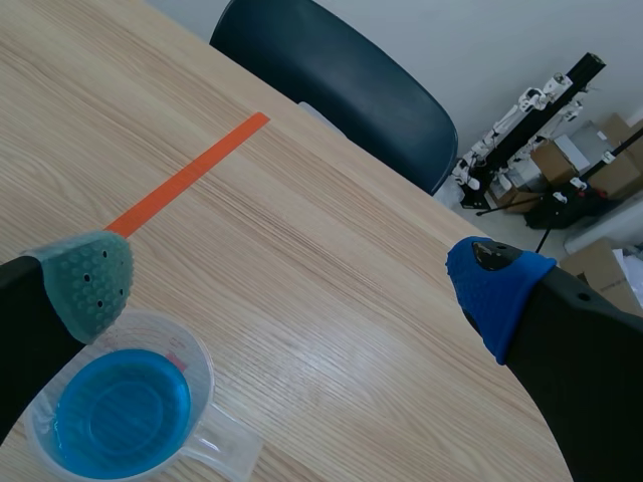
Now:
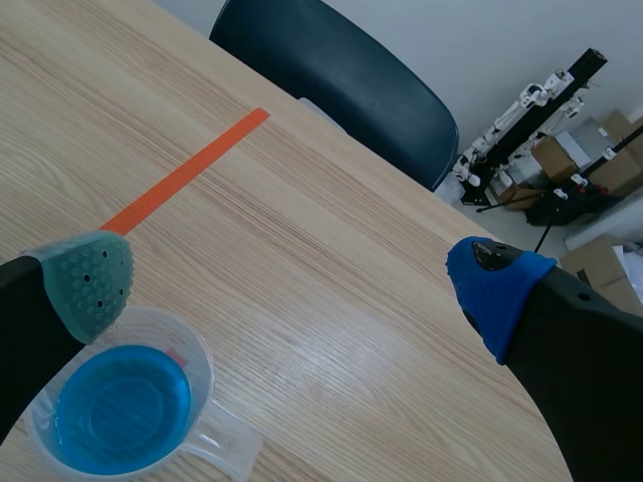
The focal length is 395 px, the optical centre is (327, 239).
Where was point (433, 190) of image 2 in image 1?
[432, 194]
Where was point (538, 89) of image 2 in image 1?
[536, 93]
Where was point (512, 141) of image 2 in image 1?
[512, 144]
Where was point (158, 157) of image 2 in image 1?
[158, 161]
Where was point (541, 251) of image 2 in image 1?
[541, 252]
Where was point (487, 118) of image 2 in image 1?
[487, 122]
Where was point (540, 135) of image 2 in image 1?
[539, 138]
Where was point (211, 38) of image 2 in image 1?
[211, 43]
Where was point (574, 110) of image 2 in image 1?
[573, 114]
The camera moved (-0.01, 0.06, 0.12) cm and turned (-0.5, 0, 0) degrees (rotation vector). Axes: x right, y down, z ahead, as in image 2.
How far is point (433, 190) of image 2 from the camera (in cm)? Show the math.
In image 1: (432, 194)
Lens distortion: small
With the camera's turn undone = (432, 194) rotated by (0.5, 0, 0) degrees = (432, 191)
Parallax in x = 432 - 433 = -1 px, too small to triangulate
Depth by eye ~ 56.7 cm
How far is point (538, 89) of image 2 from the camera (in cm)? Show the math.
In image 1: (536, 93)
Lens distortion: small
With the camera's turn undone = (536, 93) rotated by (0.5, 0, 0) degrees = (537, 89)
Parallax in x = 537 - 538 = -1 px, too small to triangulate
Depth by eye ~ 144.4 cm
